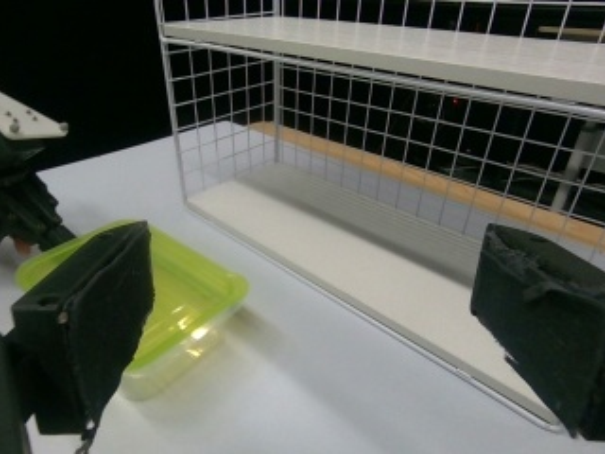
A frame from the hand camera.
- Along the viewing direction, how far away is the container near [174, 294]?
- Depth: 346 mm.
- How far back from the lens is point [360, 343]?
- I'd say 318 mm.
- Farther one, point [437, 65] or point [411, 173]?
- Point [411, 173] lies farther out.
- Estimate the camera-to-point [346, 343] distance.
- The depth is 318 mm.
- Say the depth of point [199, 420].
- 254 mm.
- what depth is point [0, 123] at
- Its depth is about 291 mm.
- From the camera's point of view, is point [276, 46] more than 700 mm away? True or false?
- false
